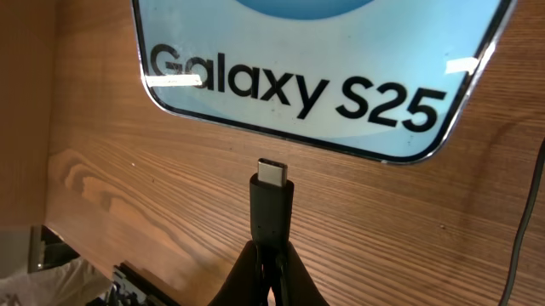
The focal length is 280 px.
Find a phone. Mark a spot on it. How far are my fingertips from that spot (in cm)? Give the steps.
Where the fingertips would meet: pixel (269, 253), depth ≈ 9.5 cm
Phone: pixel (341, 76), depth ≈ 5.4 cm
Forward = object depth - fingertip depth = 5.4 - 9.5 = -4.1 cm
Right of the fingertips ≈ 1.4 cm
Down from the fingertips ≈ -5.0 cm
Total distance = √(forward² + right² + down²) = √((-4.1)² + 1.4² + (-5.0)²) = 6.6 cm
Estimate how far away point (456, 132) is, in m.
0.245
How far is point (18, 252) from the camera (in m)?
2.065
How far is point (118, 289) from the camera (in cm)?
50.7
